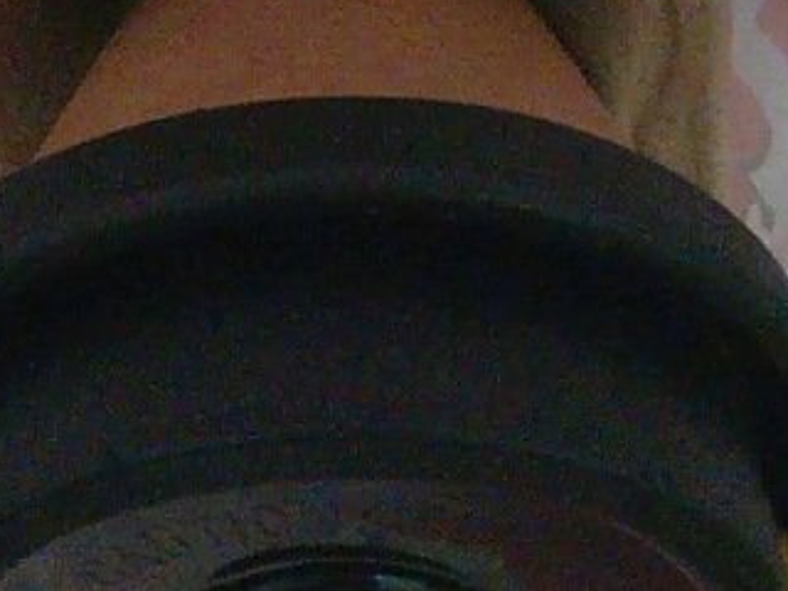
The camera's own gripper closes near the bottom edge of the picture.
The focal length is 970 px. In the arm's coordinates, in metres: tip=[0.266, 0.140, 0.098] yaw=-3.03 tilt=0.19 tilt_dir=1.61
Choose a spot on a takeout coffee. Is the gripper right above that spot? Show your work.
Takeout coffee: at (336, 454)
Going straight down, the gripper lands at: (336, 569)
Error right in the image ≈ 0.001 m
Error up in the image ≈ 0.036 m
Image right, in the arm's axes = (cos(yaw), sin(yaw)) = (cos(-3.03), sin(-3.03)) = (-0.994, -0.111)
Image up, in the arm's axes = (-sin(yaw), cos(yaw)) = (0.111, -0.994)
Move = error right × image right + error up × image up = 0.001 × (-0.994, -0.111) + 0.036 × (0.111, -0.994) = (0.003, -0.036) m
New position = tip + move = (0.266, 0.140) + (0.003, -0.036) = (0.269, 0.104) m
Distance to move = √(0.003² + (-0.036)²) = 0.036 m
Lined up (within 0.02 m)? 0.036 ≥ 0.02, so no
